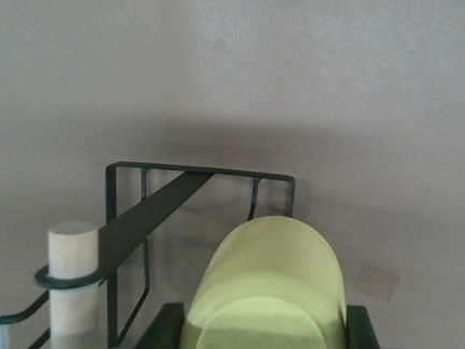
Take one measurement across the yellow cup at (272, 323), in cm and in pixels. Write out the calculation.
Actual span ≈ 5.5 cm
Edge pixels: (184, 323), (346, 323)
Span in the image = 346 − 184 = 162 px
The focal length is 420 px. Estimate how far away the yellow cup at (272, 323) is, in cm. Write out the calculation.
Depth = focal length × actual span / span in the image = 420 × 5.5 / 162 = 14.3 cm
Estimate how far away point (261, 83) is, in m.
0.28
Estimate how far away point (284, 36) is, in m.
0.28
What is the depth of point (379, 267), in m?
0.30
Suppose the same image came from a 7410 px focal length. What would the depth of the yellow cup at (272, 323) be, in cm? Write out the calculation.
Depth = focal length × actual span / span in the image = 7410 × 5.5 / 162 = 251.6 cm
